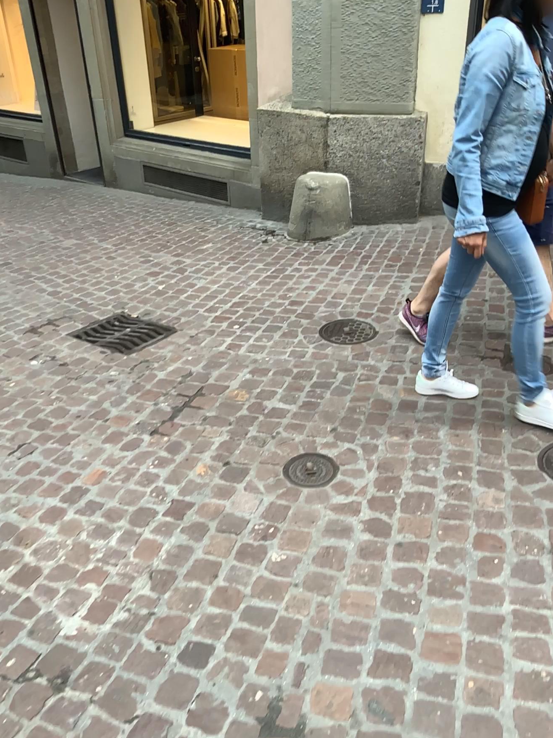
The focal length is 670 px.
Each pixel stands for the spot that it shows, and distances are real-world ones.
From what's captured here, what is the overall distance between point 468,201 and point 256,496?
1.21 metres

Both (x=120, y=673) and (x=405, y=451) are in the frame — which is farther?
(x=405, y=451)

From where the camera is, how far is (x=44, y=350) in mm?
3552

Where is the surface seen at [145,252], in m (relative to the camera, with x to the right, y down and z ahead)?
(-0.95, -0.85, 4.90)

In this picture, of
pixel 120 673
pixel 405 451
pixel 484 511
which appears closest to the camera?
pixel 120 673

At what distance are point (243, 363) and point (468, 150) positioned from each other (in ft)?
4.92

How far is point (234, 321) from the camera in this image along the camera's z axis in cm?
368

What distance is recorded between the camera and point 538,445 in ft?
8.11

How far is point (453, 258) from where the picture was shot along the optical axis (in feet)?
8.14

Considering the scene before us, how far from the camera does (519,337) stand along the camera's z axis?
2.41 metres

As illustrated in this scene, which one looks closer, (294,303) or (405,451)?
(405,451)

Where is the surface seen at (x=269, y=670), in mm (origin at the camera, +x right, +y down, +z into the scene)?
(-18, 768, 1720)

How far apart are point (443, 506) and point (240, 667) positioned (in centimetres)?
87

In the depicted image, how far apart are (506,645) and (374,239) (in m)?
3.30

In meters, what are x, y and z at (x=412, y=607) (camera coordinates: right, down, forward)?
(0.37, 0.66, 1.87)

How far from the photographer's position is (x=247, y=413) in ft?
9.33

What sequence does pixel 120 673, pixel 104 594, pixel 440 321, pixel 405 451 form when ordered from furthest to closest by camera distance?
1. pixel 440 321
2. pixel 405 451
3. pixel 104 594
4. pixel 120 673

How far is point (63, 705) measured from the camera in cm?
166

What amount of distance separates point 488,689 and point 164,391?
1880mm

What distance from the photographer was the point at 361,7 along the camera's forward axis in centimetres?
424

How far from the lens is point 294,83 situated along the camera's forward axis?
15.4 ft

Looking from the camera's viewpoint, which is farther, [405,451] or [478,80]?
[405,451]

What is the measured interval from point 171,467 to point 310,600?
0.85m
